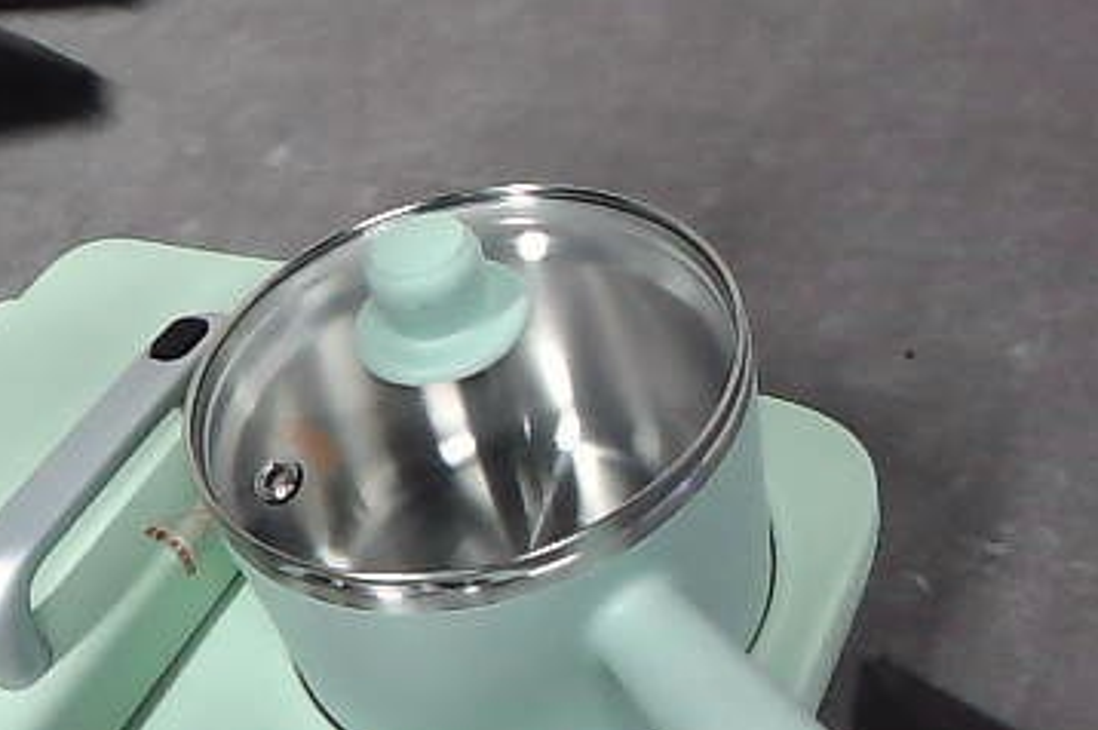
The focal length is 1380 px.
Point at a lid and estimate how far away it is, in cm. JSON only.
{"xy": [489, 384], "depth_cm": 36.8}
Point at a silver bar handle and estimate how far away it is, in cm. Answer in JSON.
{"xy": [10, 651], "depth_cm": 40.7}
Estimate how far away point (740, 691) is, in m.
0.30
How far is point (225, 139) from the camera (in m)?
0.81
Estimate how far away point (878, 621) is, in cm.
44.9
